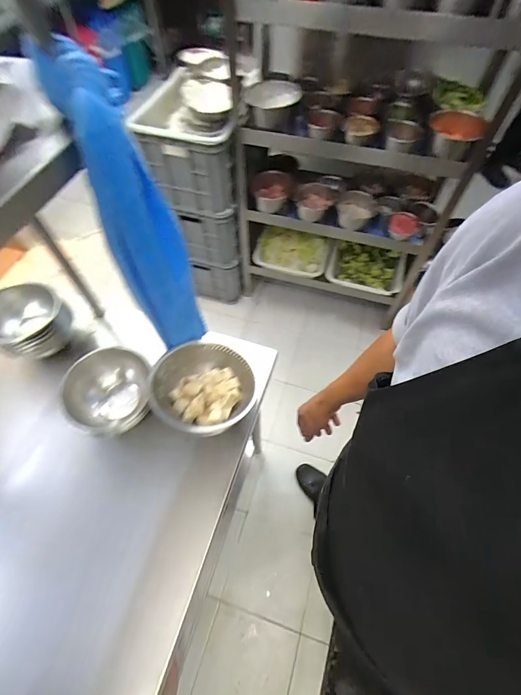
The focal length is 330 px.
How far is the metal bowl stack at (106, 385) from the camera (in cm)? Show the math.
Endpoints: (60, 390), (148, 390)
Real size ≈ 16.9 cm
Apparent size = 148 − 60 = 88 px
Distance = focal length × real size / apparent size = 330 × 16.9 / 88 = 63.4 cm
